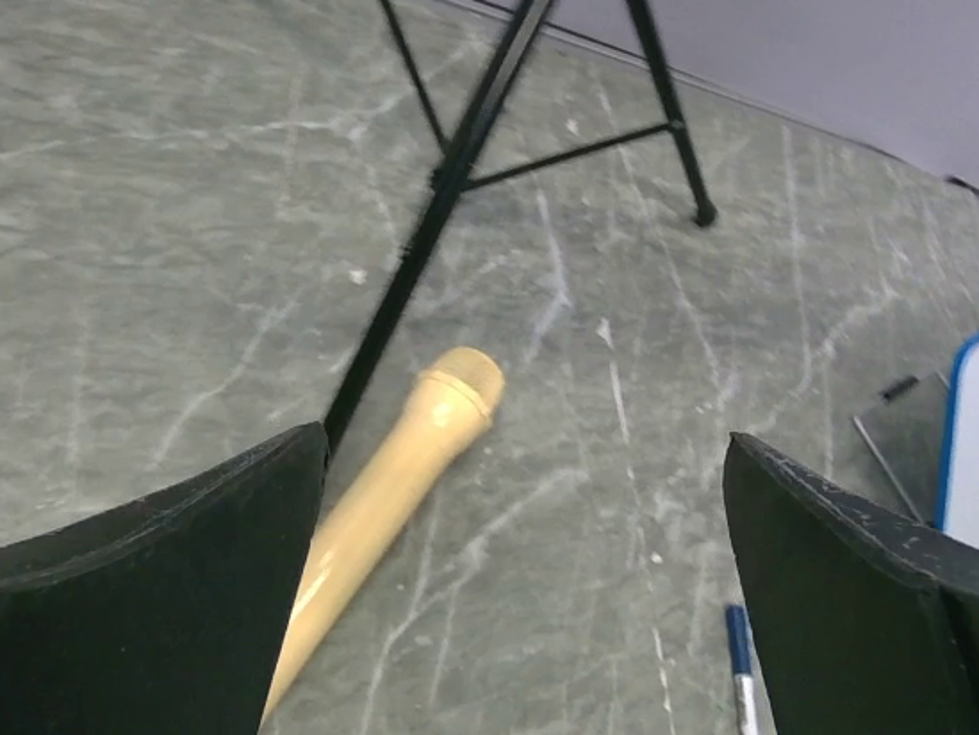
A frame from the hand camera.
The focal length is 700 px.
Operator: To move the view from the tan microphone at (384, 500) over to the pen at (744, 698), should the frame pan right or left?
Robot: Right.
Operator: If the tan microphone at (384, 500) were nudged slightly rightward in the image, would it get farther sideways from the pen at (744, 698)?
Robot: No.
Operator: Sliding a ruler held flat across the picture from its top edge downward, which of the pen at (744, 698) or the tan microphone at (384, 500) does the ruler reach first?
Robot: The tan microphone.
